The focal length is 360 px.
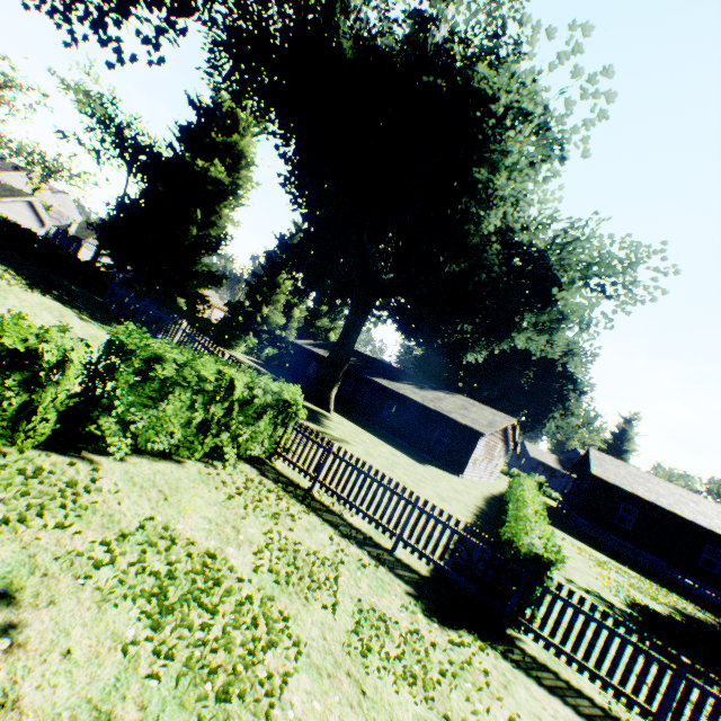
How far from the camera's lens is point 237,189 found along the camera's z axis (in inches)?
1423

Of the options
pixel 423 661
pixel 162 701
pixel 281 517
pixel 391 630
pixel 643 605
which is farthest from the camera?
pixel 643 605

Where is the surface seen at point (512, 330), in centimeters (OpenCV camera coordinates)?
(1000, -197, 2380)

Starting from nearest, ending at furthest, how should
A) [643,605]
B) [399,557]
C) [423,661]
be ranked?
[423,661] → [399,557] → [643,605]

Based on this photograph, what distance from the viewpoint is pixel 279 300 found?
3994cm

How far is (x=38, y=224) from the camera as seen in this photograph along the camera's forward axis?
4922 cm

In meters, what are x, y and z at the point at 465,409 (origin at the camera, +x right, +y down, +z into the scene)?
(8.37, 3.90, 28.66)

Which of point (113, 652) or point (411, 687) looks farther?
point (411, 687)

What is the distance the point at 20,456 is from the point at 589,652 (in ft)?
32.7

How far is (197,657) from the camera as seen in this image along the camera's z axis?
11.7 feet

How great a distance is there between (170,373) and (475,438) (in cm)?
2343

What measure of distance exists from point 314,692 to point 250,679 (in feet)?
2.43

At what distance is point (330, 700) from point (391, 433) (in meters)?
26.0

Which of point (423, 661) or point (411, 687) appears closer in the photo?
point (411, 687)

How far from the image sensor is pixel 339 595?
5660mm

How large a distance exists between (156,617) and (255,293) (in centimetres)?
3858

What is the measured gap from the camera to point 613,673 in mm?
6340

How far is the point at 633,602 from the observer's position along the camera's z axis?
1432 centimetres

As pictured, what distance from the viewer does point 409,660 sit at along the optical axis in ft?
16.4

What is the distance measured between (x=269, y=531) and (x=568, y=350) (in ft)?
143

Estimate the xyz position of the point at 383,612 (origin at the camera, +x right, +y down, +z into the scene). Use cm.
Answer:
(37, 399, 571)

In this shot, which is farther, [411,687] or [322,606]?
[322,606]

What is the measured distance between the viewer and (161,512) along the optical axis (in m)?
5.55
